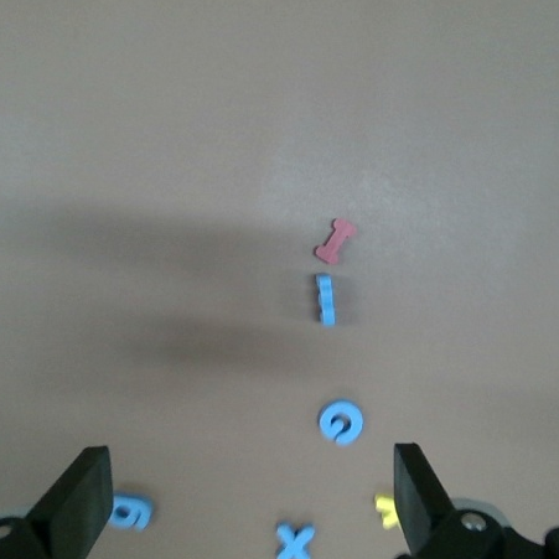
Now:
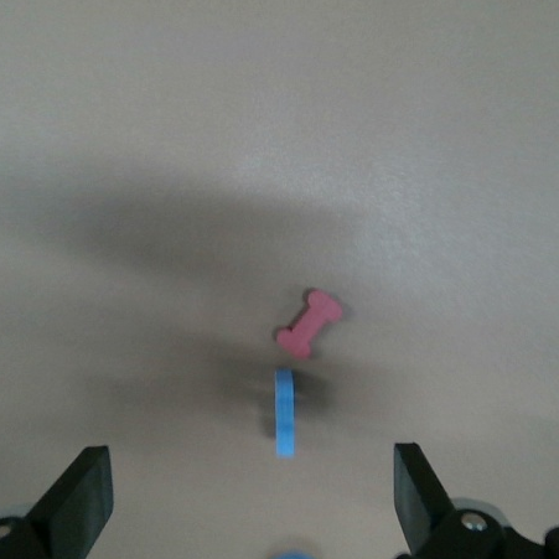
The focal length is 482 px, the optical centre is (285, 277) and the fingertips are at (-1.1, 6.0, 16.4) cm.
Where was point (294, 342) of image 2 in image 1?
[327, 252]
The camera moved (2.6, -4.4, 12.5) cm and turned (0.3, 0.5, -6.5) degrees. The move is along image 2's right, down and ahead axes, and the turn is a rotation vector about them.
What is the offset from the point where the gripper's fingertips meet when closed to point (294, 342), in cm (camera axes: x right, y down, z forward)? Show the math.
Match in image 1: (327, 252)
Lens distortion: small
With the camera's turn undone = (327, 252) rotated by (-0.3, -0.5, 6.5) degrees = (325, 259)
Disparity in y = 259 − 342 = -83 px
Pixels from centre = 259 − 277 = -18 px
Depth = (focal length × move down − pixels from centre × move ahead) ÷ disparity = (482 × (-4.4) − (-18) × 12.5) ÷ (-83) = (-2120.8 − (-225)) ÷ (-83) = -1895.8 ÷ (-83) = 22.8 cm
Right of the camera = (x − centre x) × depth ÷ focal length = (294 − 285) × 22.8 ÷ 482 = 0.4 cm
Down from the camera = (y − centre y) × depth ÷ focal length = (342 − 277) × 22.8 ÷ 482 = 3.1 cm
From the fingertips = (right, down, depth) − fingertips = (0.4, 3.1, 22.8) − (-1.1, 6.0, 16.4) = (1.5, -2.9, 6.4) cm
Between the fingers? no
